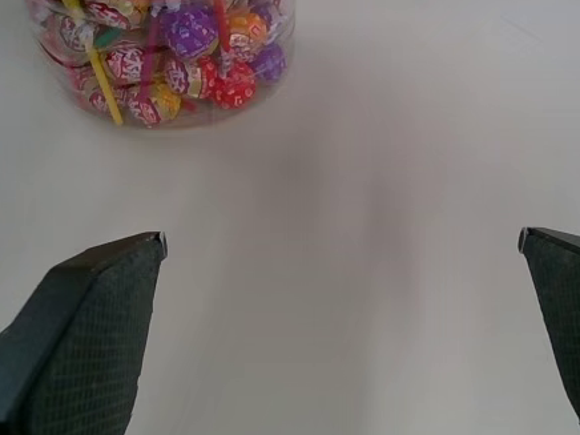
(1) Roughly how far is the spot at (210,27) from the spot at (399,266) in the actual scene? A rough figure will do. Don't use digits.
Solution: one hundred twenty-one millimetres
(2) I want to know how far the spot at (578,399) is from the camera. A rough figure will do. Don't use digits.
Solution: eighty millimetres
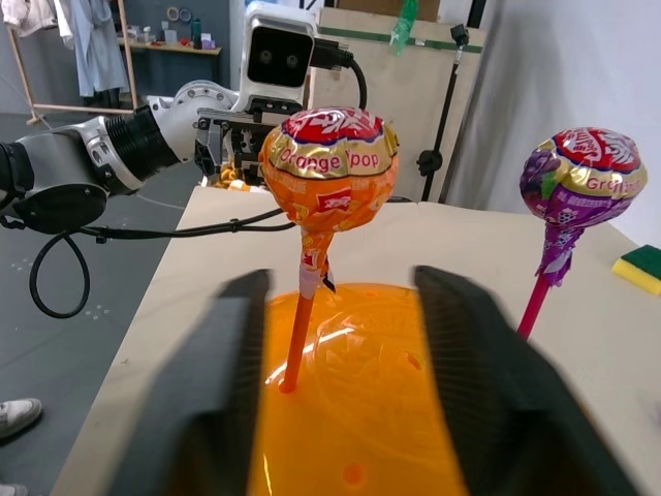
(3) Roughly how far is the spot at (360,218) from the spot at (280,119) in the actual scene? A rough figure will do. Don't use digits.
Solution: one hundred fifty-nine millimetres
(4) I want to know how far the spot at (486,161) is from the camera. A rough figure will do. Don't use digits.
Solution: one thousand two hundred thirty-three millimetres
